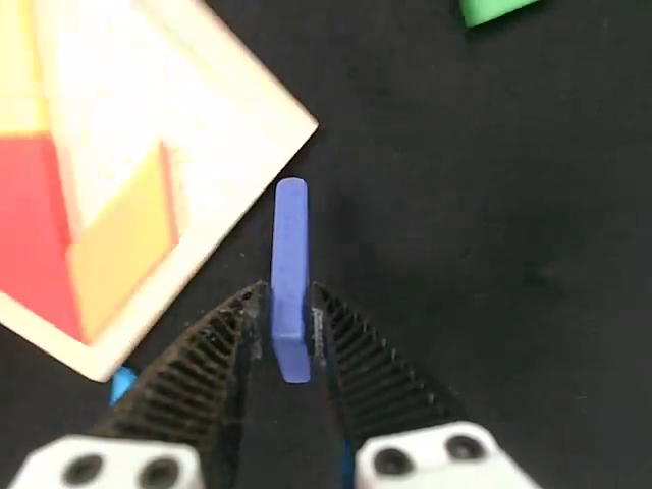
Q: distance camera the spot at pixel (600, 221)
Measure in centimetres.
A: Maybe 20.0cm.
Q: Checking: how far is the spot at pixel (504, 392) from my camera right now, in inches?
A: 8.4in from the camera.
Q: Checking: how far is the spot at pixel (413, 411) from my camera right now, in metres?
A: About 0.087m from the camera.
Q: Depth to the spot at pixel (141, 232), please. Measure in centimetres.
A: 16.7cm.
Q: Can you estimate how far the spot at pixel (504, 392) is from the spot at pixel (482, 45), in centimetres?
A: 15.1cm or so.
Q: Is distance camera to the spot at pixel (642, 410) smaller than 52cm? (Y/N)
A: Y
